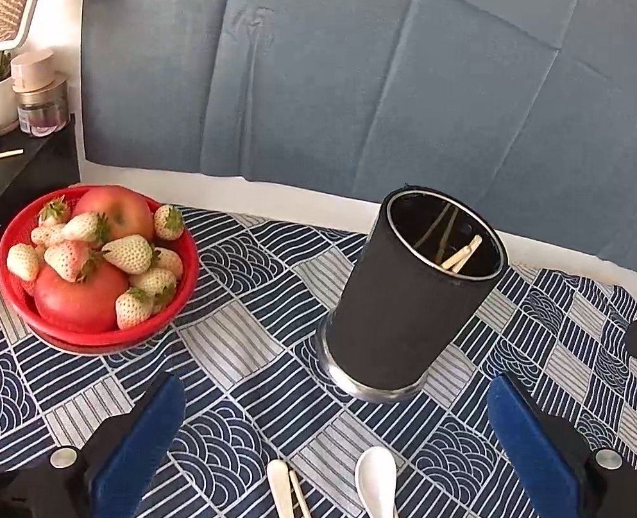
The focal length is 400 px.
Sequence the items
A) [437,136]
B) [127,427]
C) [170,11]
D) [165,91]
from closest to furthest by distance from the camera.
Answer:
[127,427]
[170,11]
[165,91]
[437,136]

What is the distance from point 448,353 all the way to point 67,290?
0.37 meters

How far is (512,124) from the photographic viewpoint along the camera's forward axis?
18.27 inches

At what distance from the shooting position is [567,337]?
0.48 meters

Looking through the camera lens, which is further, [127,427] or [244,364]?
[244,364]

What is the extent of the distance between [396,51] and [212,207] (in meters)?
0.31

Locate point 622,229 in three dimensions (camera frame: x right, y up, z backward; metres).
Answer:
(0.588, 0.061, -0.600)

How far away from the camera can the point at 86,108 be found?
16.87 inches

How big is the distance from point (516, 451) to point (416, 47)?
0.43 m

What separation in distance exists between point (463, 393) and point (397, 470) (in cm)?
11.7

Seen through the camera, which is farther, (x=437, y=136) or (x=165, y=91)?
(x=437, y=136)

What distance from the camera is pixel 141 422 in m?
0.09

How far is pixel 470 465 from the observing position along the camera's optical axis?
312mm

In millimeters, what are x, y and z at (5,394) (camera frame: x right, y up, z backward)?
(-267, -112, -242)

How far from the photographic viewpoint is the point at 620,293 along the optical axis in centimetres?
59.0

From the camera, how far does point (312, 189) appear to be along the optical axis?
541 millimetres

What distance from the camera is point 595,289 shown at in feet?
1.89

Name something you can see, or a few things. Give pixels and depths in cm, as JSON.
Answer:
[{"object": "worktop", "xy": [233, 350], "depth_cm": 34.1}, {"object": "black cup", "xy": [410, 298], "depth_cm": 26.5}, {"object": "blue-grey cloth sheet", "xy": [399, 41], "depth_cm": 39.3}, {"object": "red bowl", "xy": [14, 291], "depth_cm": 22.8}, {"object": "blue patterned cloth", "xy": [271, 312], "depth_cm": 38.8}]
